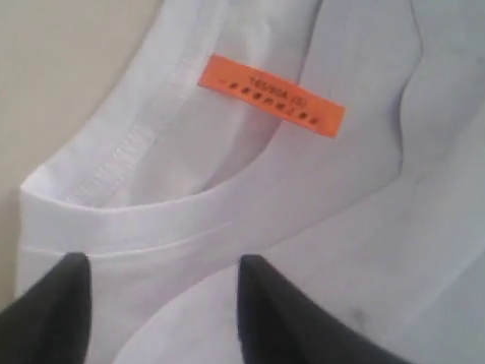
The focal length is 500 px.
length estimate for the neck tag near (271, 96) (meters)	0.06
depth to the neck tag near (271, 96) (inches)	8
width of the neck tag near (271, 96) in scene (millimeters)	13
